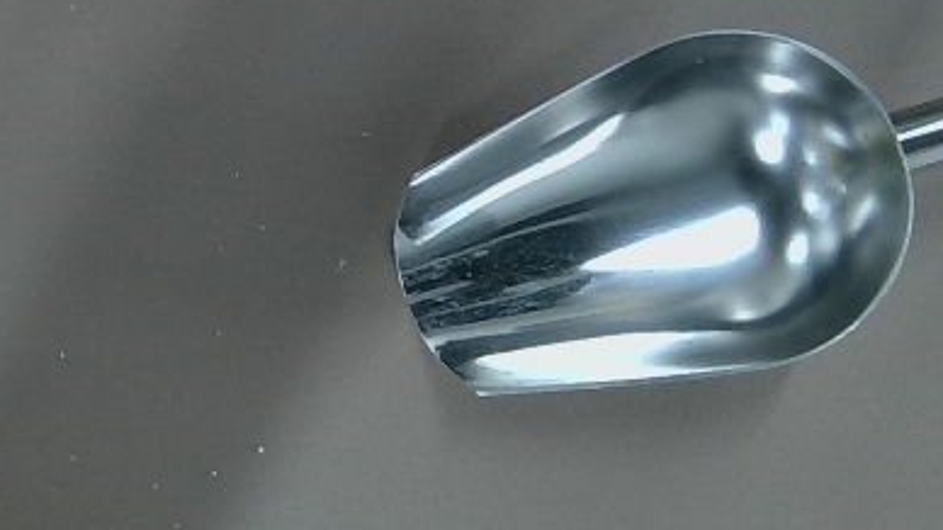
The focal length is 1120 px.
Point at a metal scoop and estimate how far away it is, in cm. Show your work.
Pixel: (693, 215)
Edge pixels: (755, 35), (788, 359)
Apparent size = √((788 - 755)² + (359 - 35)²) = 326 px
Actual size ≈ 9.3 cm
Depth = focal length · actual size / apparent size = 1120 · 9.3 / 326 = 32.0 cm
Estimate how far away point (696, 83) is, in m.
0.328
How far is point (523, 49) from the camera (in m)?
0.364
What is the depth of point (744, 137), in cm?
33.0
